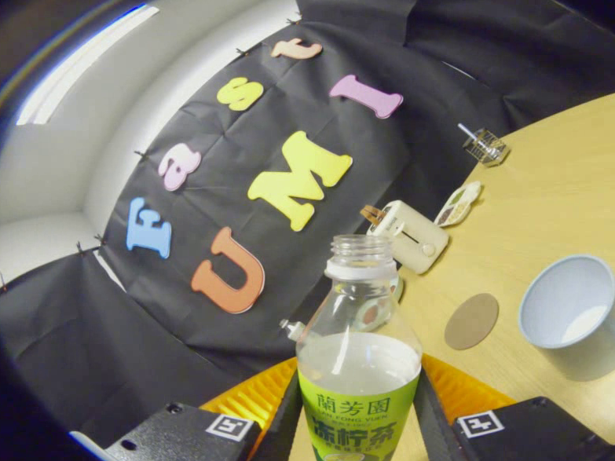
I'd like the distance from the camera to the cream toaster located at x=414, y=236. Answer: 51 cm
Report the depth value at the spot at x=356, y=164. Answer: 86 cm
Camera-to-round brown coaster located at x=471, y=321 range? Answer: 27 cm
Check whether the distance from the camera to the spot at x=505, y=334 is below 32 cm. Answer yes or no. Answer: Yes
